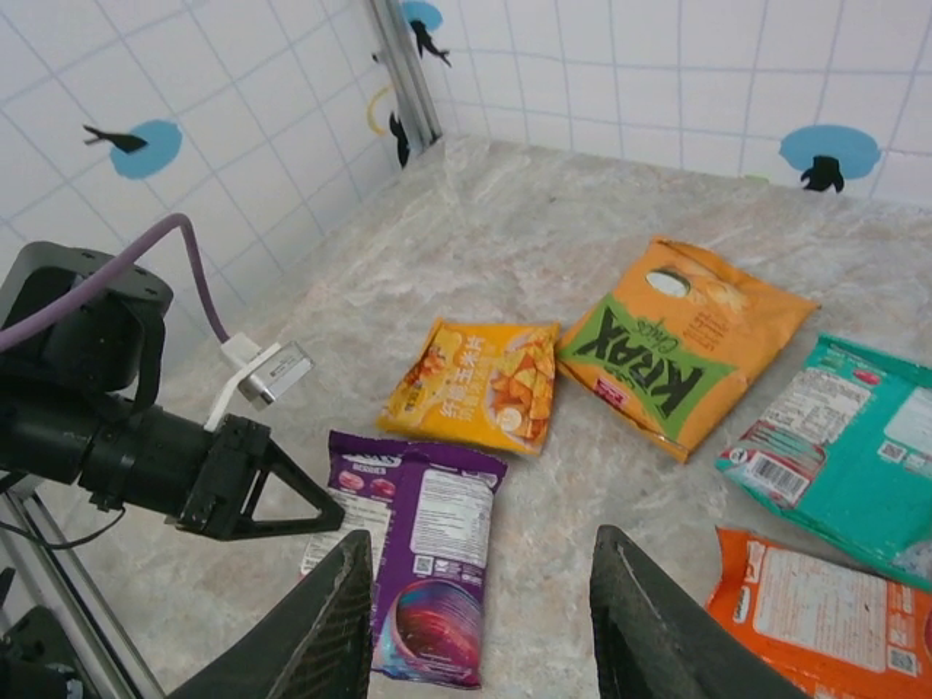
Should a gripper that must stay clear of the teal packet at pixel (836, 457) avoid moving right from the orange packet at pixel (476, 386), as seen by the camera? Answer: yes
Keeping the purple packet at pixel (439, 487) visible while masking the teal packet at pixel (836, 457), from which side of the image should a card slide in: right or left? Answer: right
